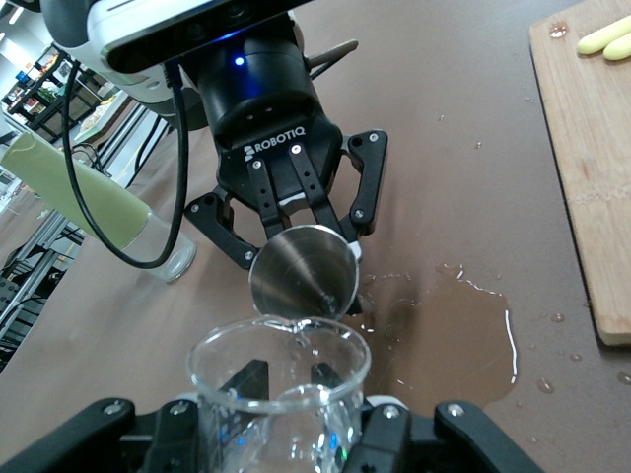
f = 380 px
Which lies at the greater depth: point x=565, y=187 or point x=146, y=46?
Answer:
point x=565, y=187
Does point x=516, y=393 fall at a range of less than 0.1 metres from the camera?
Answer:
no
How much distance separates the camera from point x=180, y=281? Give it in metres.
Answer:
0.512
Say which is more distant from the camera: point x=70, y=24 or point x=180, y=313.
Answer:
point x=180, y=313
What's the length of the vector from point x=565, y=187 to point x=180, y=313? Give it in metres.
Answer:
0.415
distance from camera to point x=413, y=345? Give it in metres.
Answer:
0.268
Quick check: how far is point x=70, y=24 from point x=516, y=393? Give it in metres.
Answer:
0.359
What's the length of the vector from point x=180, y=281 to point x=413, y=345? Give it in metres.
Answer:
0.351
